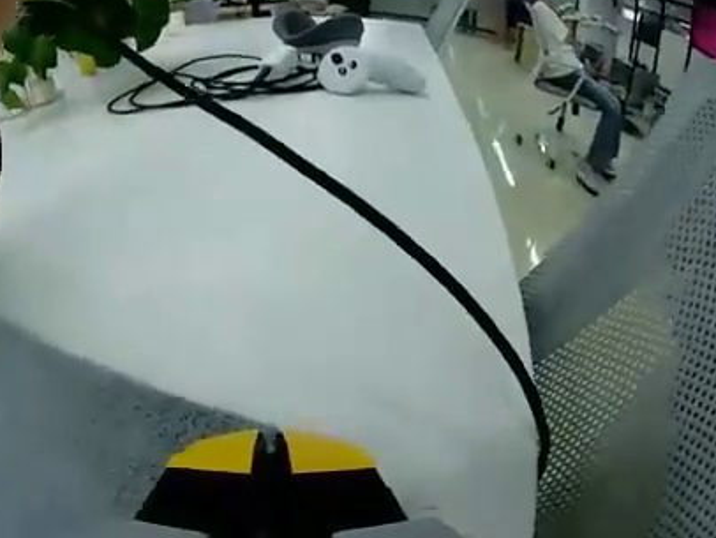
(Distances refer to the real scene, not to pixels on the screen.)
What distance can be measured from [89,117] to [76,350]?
0.411 metres

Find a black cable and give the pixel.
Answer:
(360,205)

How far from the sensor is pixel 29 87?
0.385 m

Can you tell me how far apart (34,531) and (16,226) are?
9.42 inches

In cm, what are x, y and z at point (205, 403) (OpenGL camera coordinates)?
(-5.9, -5.4, -13.3)

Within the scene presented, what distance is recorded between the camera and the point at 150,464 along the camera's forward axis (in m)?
0.108

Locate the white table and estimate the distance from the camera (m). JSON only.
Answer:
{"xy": [210, 239], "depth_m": 0.207}

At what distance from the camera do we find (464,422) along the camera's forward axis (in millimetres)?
140

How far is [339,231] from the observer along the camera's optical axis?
0.726ft

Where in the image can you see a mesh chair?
(686, 362)

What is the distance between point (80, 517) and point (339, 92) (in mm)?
461

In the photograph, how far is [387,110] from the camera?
390mm

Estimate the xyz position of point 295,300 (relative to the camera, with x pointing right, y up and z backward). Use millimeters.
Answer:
(-30, -15, -179)

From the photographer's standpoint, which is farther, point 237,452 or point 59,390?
point 59,390

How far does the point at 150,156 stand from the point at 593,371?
1.178ft

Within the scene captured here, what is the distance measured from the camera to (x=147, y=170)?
0.265 metres

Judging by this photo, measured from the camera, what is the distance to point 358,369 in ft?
0.505

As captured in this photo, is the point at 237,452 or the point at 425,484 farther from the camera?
the point at 425,484

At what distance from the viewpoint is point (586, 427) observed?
0.438ft
